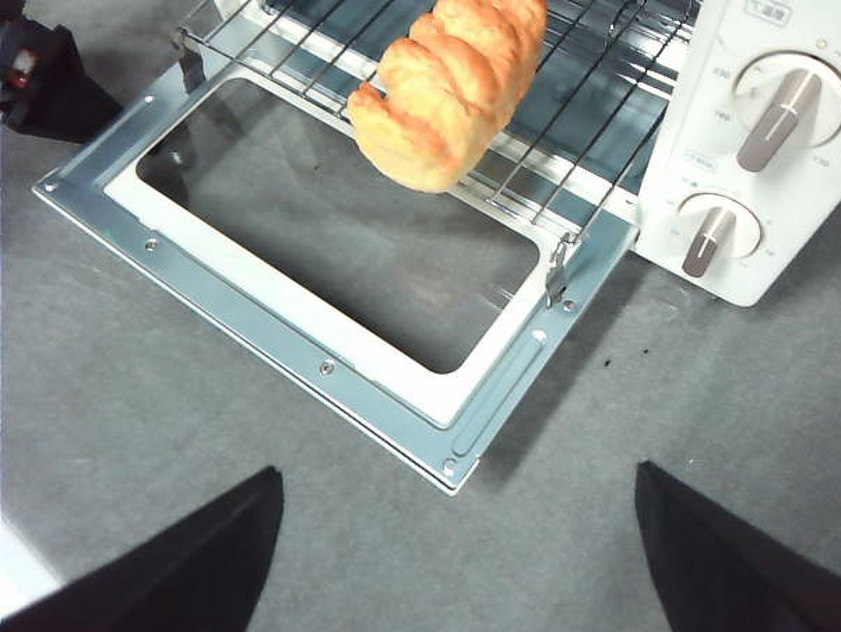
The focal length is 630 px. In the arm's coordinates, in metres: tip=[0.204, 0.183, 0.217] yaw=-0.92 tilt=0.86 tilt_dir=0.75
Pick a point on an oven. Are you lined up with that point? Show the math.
Oven: at (688, 133)
Spot straight below the gripper: (501, 589)
Offset right in the image ≈ 0.081 m
Offset up in the image ≈ 0.154 m
Image right, in the arm's axes = (cos(yaw), sin(yaw)) = (cos(-0.92), sin(-0.92)) = (0.606, -0.796)
Image up, in the arm's axes = (-sin(yaw), cos(yaw)) = (0.796, 0.606)
Move = offset right · image right + offset up · image up = 0.081 · (0.606, -0.796) + 0.154 · (0.796, 0.606) = (0.172, 0.029) m
Target = tip + move = (0.204, 0.183) + (0.172, 0.029) = (0.376, 0.212) m
Distance to move = √(0.172² + 0.029²) = 0.174 m
Lined up (within 0.02 m)? 0.174 ≥ 0.02, so no
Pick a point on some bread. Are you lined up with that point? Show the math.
Bread: at (457, 77)
Spot straight below the gripper: (501, 589)
Offset right in the image ≈ -0.009 m
Offset up in the image ≈ 0.186 m
Image right, in the arm's axes = (cos(yaw), sin(yaw)) = (cos(-0.92), sin(-0.92)) = (0.606, -0.796)
Image up, in the arm's axes = (-sin(yaw), cos(yaw)) = (0.796, 0.606)
Move = offset right · image right + offset up · image up = -0.009 · (0.606, -0.796) + 0.186 · (0.796, 0.606) = (0.143, 0.120) m
Target = tip + move = (0.204, 0.183) + (0.143, 0.120) = (0.347, 0.303) m
Distance to move = √(0.143² + 0.120²) = 0.187 m
Lined up (within 0.02 m)? 0.187 ≥ 0.02, so no
